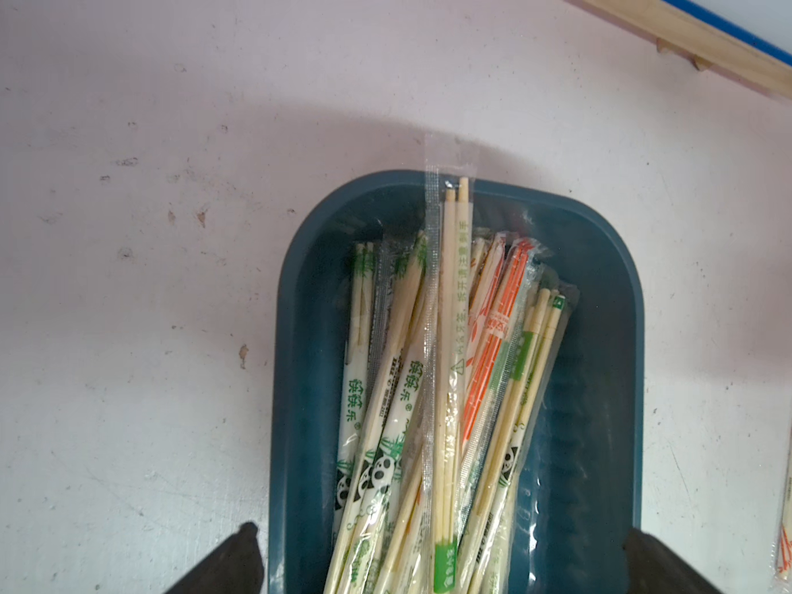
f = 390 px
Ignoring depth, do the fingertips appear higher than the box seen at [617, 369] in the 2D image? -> Nope
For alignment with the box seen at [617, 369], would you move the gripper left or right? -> Right
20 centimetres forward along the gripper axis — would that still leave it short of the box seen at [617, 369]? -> Nope
